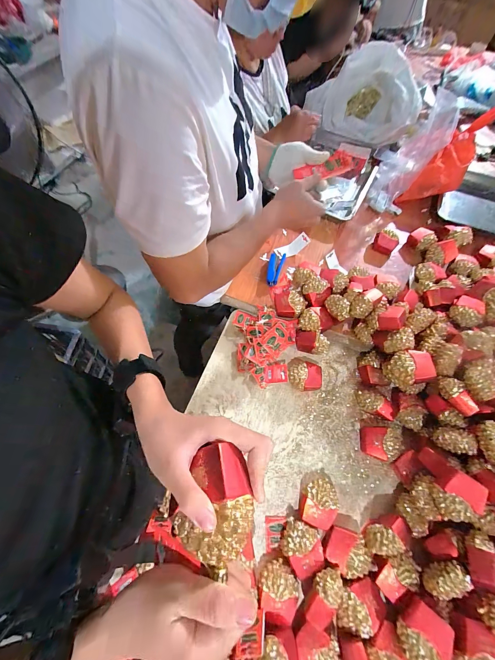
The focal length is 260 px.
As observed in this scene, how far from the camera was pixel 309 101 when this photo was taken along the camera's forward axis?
1216 mm

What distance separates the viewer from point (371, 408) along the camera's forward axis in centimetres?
59.6

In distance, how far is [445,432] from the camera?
0.537m

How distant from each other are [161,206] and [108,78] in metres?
0.116

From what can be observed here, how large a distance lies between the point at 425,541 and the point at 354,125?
4.559 ft

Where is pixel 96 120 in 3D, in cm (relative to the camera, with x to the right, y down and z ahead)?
(-15.7, -21.8, 27.5)

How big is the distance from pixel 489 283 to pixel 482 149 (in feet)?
2.983

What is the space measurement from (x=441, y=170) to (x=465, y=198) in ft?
0.725

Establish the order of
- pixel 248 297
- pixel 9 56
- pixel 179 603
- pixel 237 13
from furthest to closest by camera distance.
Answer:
1. pixel 9 56
2. pixel 248 297
3. pixel 237 13
4. pixel 179 603

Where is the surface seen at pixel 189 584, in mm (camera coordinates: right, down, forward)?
(-43, 189, 196)

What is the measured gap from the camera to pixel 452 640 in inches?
16.31

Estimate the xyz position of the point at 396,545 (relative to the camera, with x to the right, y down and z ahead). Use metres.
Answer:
(0.266, 0.384, 0.472)

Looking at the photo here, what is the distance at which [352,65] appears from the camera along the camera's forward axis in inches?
43.79

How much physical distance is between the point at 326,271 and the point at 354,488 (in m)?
0.541

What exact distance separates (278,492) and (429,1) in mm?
2897

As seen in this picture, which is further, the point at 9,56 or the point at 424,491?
the point at 9,56

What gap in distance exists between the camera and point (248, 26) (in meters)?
0.349

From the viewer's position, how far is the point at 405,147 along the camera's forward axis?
0.878 m

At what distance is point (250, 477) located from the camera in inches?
8.64

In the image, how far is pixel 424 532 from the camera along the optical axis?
49.8cm

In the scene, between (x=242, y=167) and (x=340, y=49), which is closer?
(x=242, y=167)

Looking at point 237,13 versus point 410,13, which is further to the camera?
point 410,13

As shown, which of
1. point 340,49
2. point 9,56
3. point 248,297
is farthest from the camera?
point 9,56
